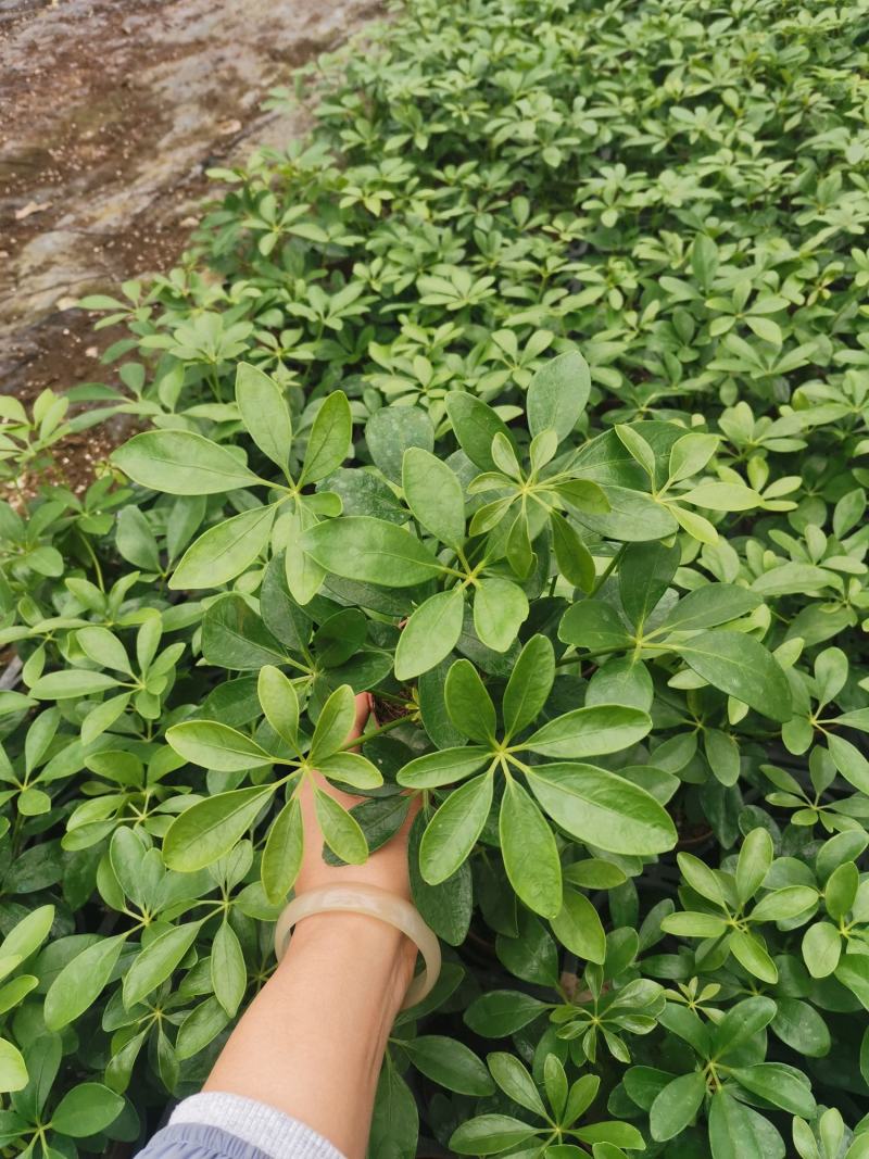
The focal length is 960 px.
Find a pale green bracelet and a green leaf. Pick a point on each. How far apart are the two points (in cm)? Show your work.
Pale green bracelet: at (374, 910), depth ≈ 44.6 cm
Green leaf: at (603, 808), depth ≈ 35.7 cm
Gap across the image ≈ 11.4 cm
Depth gap = 44.6 - 35.7 = 8.9 cm
Distance = sqrt(gap across the image^2 + depth gap^2) = sqrt(11.4^2 + 8.9^2) = 14.5 cm
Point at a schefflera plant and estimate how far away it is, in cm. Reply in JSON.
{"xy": [464, 627], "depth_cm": 43.7}
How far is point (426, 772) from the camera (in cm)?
37.9
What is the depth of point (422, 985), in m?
0.475
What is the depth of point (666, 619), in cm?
43.8
